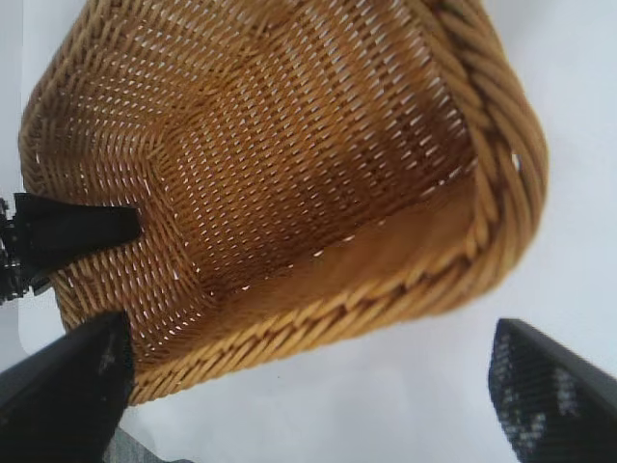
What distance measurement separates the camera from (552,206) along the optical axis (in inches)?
10.20

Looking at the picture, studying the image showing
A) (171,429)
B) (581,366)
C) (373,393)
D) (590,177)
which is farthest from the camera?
(171,429)

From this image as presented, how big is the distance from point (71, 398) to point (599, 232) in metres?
0.243

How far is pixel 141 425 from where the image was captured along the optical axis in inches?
20.41

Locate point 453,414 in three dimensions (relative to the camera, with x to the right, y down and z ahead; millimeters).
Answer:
(85, 116, 303)

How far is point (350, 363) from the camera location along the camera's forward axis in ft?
1.137

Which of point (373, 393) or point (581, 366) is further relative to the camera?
point (373, 393)

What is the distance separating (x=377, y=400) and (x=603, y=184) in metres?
0.193

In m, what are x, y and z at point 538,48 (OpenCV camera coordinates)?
(0.117, -0.091, 0.259)

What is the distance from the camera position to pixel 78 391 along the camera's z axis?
0.095 m

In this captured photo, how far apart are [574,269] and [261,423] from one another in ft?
0.901

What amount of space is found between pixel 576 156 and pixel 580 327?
87 mm

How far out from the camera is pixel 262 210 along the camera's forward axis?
355mm

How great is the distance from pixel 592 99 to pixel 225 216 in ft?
0.814

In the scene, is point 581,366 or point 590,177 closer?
point 581,366

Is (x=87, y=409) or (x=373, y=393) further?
(x=373, y=393)

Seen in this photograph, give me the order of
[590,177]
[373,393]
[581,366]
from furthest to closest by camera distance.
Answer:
1. [373,393]
2. [590,177]
3. [581,366]

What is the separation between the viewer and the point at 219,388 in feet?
1.447

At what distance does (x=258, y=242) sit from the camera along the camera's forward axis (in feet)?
1.174

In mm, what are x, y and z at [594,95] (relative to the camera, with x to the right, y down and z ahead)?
(137, -63, 244)

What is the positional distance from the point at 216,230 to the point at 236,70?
118 millimetres

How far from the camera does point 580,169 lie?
25.0 centimetres

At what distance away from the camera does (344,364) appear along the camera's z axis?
0.350m
